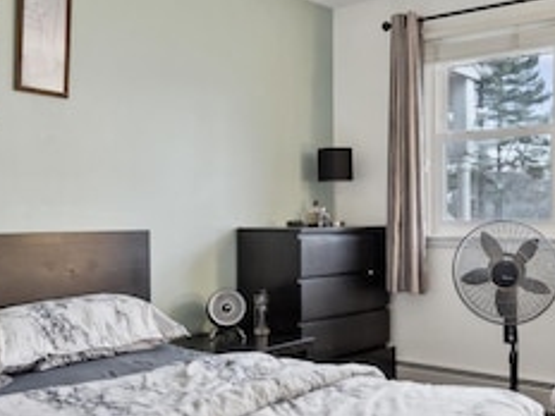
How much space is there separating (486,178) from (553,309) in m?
0.89

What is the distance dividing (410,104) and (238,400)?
8.64ft

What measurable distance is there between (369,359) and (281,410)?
7.37 ft

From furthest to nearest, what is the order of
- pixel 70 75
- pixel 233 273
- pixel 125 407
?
pixel 233 273 > pixel 70 75 > pixel 125 407

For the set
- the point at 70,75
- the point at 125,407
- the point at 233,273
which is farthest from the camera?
the point at 233,273

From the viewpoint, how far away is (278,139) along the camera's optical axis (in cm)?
450

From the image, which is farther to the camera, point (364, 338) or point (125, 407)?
point (364, 338)

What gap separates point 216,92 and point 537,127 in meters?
1.82

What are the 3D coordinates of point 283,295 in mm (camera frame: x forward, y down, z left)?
(3952, 479, -46)

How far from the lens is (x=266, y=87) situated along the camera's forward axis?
4.44 metres

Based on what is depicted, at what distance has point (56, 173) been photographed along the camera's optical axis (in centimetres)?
342

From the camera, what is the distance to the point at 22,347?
2.72 meters

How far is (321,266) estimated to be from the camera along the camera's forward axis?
4.03 meters

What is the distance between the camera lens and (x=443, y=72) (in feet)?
14.4

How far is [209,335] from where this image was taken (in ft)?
12.5

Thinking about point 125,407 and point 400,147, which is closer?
point 125,407

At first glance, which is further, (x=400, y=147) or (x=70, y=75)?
(x=400, y=147)

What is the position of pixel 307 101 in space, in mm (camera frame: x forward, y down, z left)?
(4698, -685, -210)

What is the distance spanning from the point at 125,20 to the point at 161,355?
172 cm

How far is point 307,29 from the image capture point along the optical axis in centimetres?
472

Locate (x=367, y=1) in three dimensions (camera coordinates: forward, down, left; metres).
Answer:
(4.68, -1.34, -0.60)

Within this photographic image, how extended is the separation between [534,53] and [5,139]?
2782 mm

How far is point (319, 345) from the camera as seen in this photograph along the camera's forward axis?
395 centimetres
